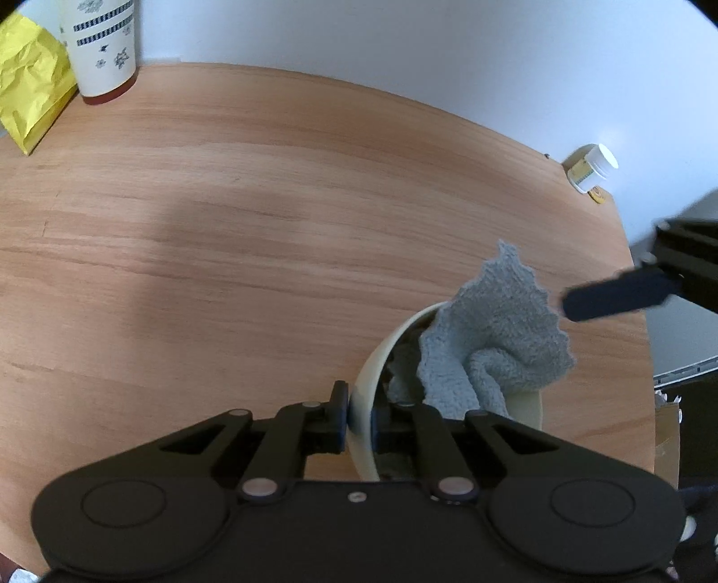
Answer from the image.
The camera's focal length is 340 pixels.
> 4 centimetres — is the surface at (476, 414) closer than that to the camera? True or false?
false
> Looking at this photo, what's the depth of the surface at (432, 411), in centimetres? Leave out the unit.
9.5
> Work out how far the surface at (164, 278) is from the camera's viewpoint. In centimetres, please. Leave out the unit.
18.8
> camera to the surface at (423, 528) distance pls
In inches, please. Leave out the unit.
1.8
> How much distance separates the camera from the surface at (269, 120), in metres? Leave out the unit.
0.250
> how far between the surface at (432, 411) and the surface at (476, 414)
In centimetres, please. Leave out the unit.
1.3
